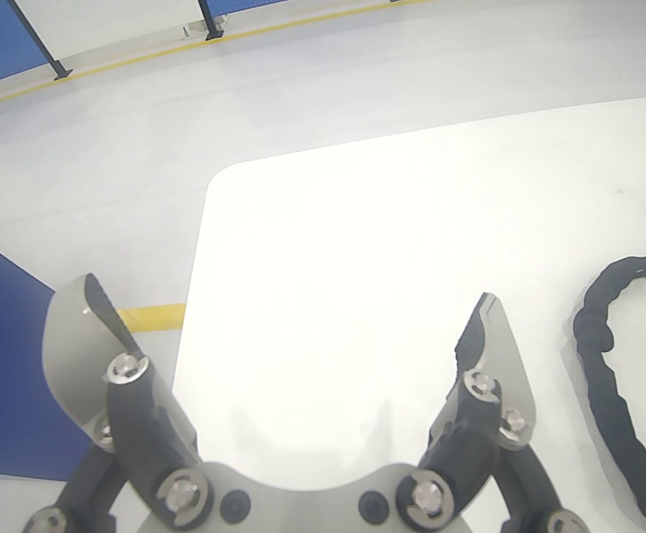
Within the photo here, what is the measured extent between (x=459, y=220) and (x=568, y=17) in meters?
2.720

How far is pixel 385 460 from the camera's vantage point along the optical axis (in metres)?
0.248

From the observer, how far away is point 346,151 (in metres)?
0.483

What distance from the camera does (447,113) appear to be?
64.66 inches

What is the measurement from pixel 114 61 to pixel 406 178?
3.527 meters

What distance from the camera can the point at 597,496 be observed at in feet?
0.701

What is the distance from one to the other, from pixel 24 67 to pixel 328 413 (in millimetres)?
4253

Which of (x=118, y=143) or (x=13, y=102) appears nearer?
(x=118, y=143)

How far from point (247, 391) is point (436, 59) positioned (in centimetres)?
226.3

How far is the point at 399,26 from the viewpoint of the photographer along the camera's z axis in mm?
2284

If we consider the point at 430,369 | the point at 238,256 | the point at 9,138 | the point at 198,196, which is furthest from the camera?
the point at 9,138

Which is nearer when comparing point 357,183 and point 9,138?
point 357,183

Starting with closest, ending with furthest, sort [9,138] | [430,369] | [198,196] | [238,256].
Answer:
[430,369], [238,256], [198,196], [9,138]

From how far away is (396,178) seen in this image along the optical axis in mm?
441

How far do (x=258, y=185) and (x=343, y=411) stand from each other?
33.0cm

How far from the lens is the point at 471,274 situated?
34.3 cm

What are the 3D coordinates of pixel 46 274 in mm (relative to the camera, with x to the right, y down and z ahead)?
(-1254, 34, 1379)

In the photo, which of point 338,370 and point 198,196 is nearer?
point 338,370

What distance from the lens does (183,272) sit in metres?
1.277

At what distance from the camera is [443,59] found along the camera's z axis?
194.8 cm

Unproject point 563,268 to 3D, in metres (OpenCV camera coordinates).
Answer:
(0.244, 0.002, 0.332)

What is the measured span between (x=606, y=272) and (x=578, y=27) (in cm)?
262.0

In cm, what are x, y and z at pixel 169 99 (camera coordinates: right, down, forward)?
(-103.5, -112.9, 216.2)
